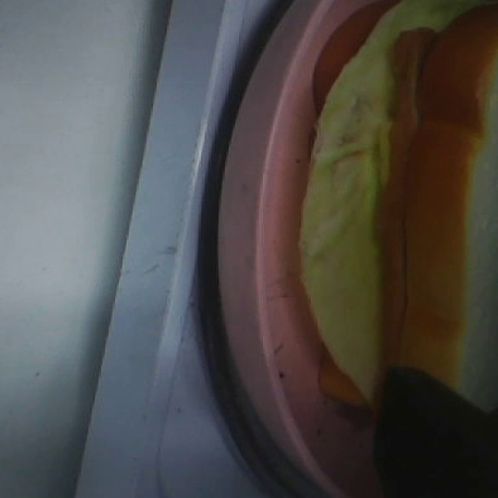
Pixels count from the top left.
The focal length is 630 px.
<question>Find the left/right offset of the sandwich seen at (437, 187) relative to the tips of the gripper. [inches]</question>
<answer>3.0in right, more or less.</answer>
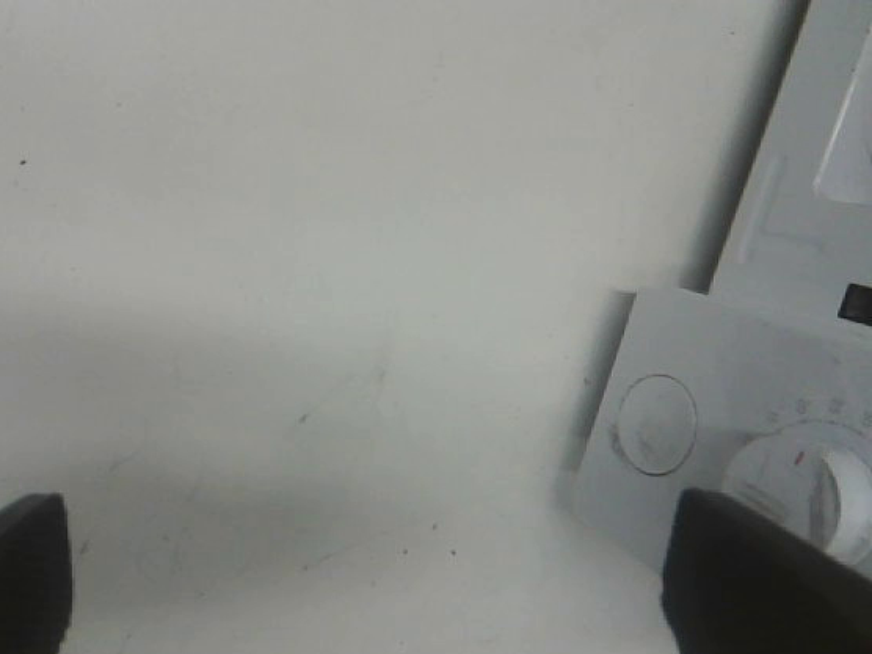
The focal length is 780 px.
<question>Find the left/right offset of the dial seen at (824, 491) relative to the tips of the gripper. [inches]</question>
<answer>4.7in right, more or less.</answer>
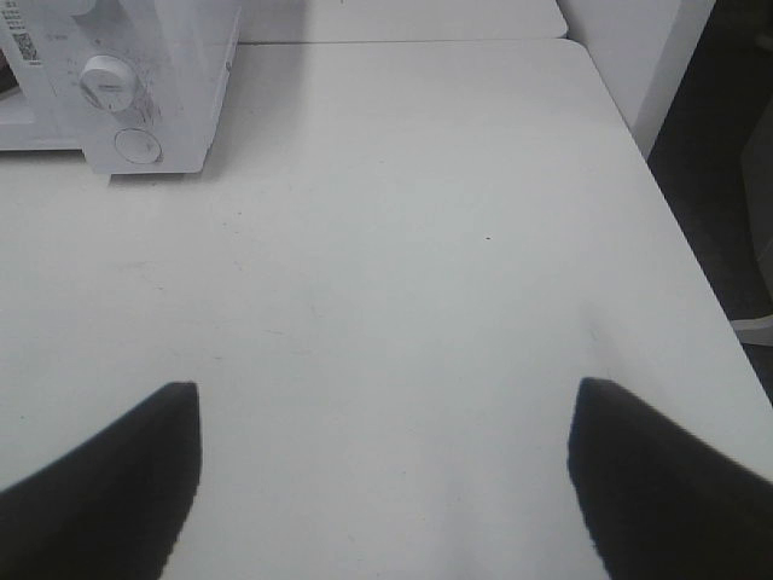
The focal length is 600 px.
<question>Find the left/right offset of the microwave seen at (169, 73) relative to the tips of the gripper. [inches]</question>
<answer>6.0in left, more or less.</answer>
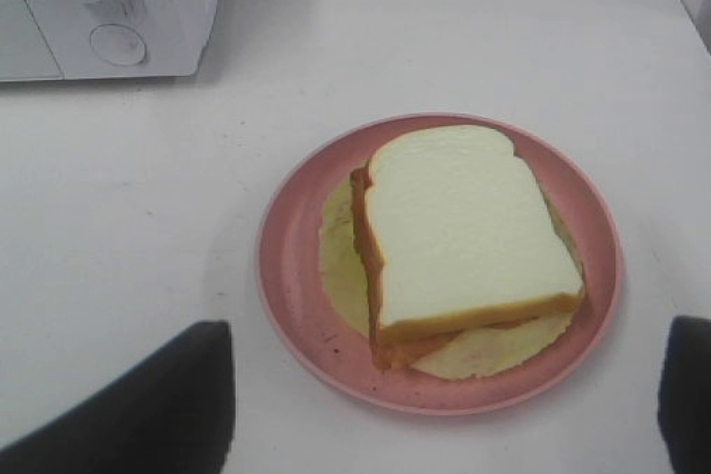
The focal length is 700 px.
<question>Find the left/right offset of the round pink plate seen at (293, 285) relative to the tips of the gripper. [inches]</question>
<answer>3.3in left, more or less.</answer>
